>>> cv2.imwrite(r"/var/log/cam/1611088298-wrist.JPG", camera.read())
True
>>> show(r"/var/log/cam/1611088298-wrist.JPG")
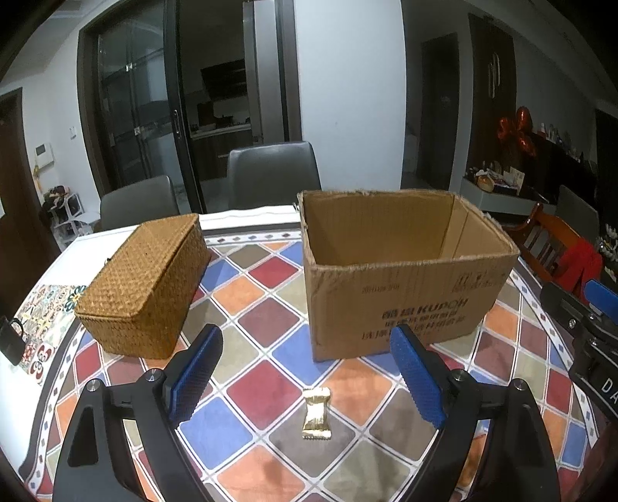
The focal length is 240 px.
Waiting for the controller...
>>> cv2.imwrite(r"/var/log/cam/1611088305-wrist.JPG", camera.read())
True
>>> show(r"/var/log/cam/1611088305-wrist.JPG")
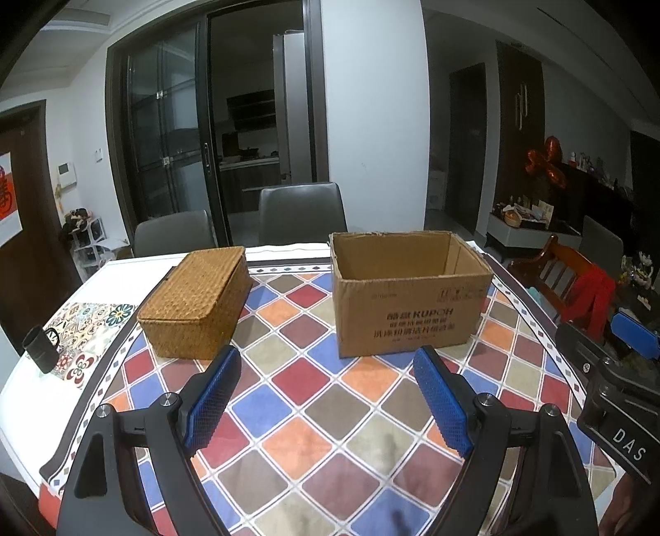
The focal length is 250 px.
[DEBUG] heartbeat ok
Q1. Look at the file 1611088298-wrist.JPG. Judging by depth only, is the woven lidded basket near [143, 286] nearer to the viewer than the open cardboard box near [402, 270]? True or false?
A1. False

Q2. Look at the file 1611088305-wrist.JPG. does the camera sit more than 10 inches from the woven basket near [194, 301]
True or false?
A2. True

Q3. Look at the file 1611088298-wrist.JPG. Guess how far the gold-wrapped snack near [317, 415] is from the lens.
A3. Approximately 8.2 inches

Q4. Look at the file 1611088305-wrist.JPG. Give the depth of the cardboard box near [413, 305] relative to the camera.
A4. Approximately 13.1 inches

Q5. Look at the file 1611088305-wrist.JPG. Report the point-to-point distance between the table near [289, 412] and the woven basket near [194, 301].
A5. Approximately 9.3 inches

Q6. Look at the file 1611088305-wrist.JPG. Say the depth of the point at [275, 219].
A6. Approximately 43.1 inches

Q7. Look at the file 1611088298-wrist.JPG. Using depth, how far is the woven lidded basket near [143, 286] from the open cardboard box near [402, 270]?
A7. Approximately 11.8 inches

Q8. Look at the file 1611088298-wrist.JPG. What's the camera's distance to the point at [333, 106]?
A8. Approximately 41.8 inches

